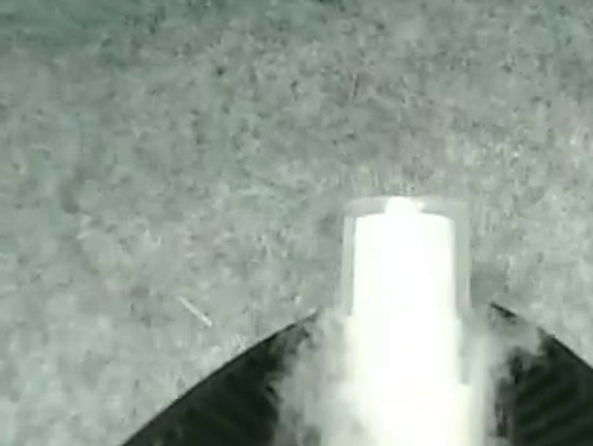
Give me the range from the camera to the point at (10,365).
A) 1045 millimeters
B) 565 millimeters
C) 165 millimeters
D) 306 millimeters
C
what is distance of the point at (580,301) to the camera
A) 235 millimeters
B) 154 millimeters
B
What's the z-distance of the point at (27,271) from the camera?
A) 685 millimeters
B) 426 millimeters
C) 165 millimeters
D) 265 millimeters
C
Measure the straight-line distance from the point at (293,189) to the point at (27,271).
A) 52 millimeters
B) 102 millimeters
A
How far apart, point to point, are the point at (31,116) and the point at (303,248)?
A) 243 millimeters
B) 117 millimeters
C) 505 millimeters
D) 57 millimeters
D
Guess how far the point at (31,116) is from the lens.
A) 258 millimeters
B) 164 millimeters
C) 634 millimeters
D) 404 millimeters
B
